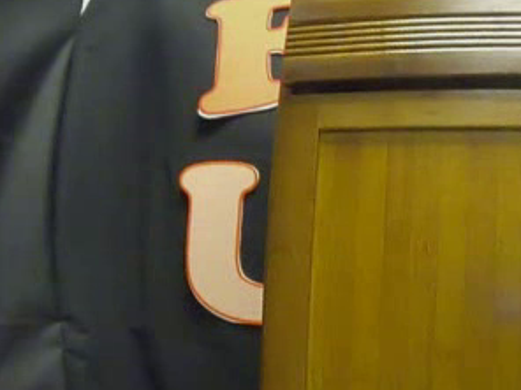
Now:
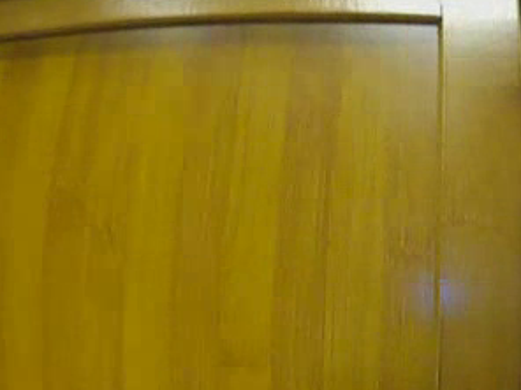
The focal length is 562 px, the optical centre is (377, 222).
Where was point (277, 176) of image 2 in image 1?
[520, 222]
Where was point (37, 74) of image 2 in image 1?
[359, 157]
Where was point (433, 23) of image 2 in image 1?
out of view
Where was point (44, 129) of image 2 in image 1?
[371, 193]
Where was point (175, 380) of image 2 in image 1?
[463, 335]
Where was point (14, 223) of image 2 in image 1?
[355, 250]
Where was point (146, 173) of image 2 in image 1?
[444, 220]
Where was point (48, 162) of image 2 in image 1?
[377, 213]
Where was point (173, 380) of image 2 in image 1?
[462, 335]
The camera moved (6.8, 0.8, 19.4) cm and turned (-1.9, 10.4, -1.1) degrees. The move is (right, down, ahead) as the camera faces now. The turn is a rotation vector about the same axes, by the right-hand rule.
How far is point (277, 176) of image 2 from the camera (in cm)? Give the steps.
Match in image 1: (520, 222)
Lens distortion: too large to triangulate
Estimated depth ≈ 21.4 cm
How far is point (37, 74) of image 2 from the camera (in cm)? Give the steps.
Match in image 1: (359, 157)
Lens distortion: too large to triangulate
Estimated depth ≈ 21.9 cm
